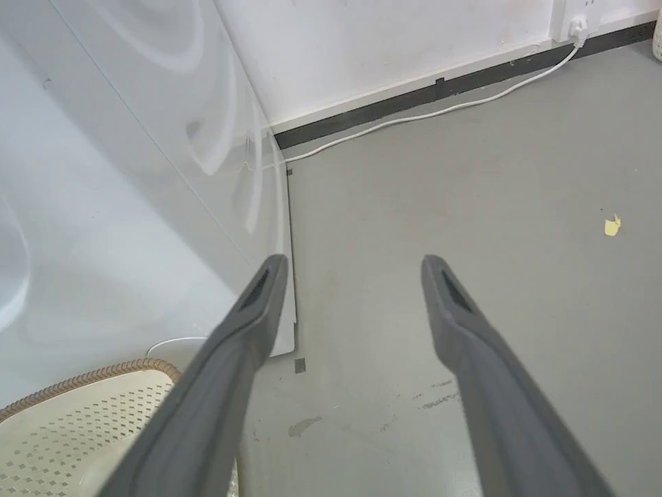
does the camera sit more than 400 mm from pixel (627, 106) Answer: yes
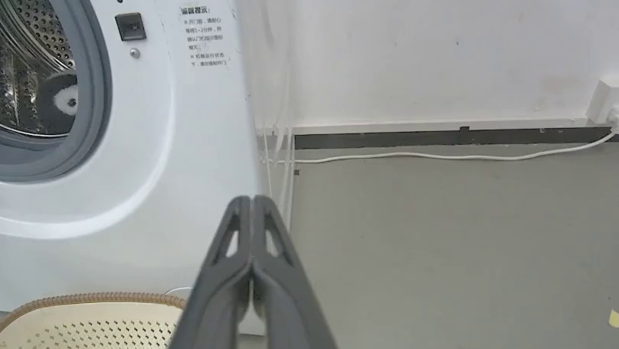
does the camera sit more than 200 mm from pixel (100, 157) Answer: yes
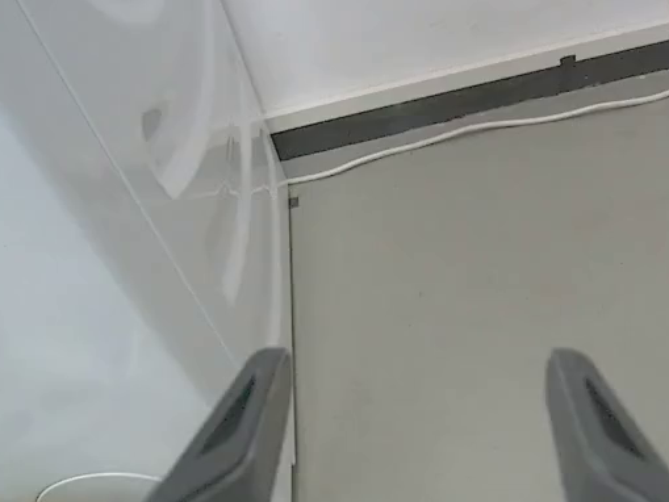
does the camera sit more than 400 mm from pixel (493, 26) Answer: yes
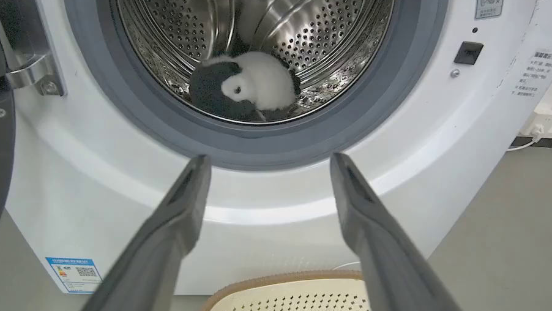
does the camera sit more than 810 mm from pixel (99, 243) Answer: no
